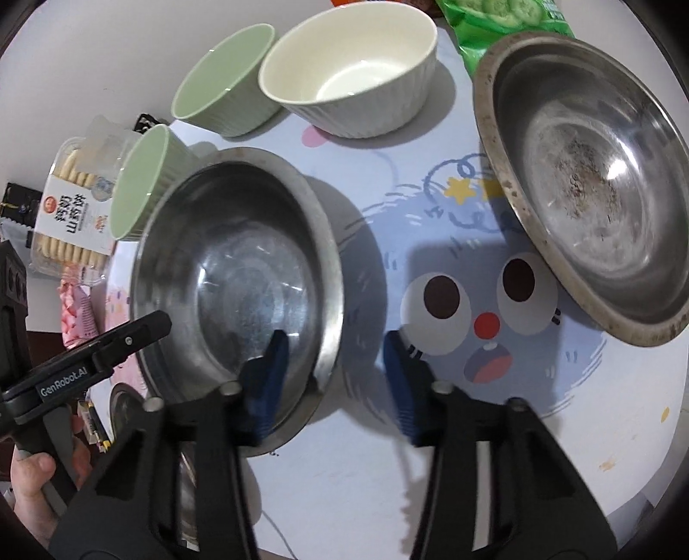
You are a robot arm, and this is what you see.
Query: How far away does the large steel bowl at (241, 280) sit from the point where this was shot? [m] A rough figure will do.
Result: It's 0.18 m away.
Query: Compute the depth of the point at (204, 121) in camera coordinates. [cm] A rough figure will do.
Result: About 17 cm from the camera.
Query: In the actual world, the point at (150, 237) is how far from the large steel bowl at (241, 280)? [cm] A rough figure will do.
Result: Straight line: 8 cm.
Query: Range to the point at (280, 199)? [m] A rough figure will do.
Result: I'd estimate 0.14 m.
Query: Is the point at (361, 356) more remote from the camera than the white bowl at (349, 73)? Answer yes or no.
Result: No
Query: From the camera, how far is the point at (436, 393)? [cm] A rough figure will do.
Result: It's 7 cm away.
